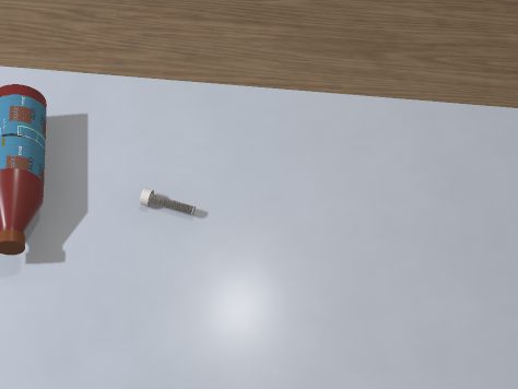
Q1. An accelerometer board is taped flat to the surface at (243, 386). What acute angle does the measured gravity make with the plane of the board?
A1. 90 deg

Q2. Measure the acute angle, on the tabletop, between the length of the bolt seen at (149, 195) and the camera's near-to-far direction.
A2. 76 deg

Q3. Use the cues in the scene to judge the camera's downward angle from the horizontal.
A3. 57 deg

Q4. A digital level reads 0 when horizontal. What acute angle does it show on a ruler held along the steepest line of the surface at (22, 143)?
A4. 27 deg

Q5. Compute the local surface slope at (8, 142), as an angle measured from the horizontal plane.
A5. 1 deg

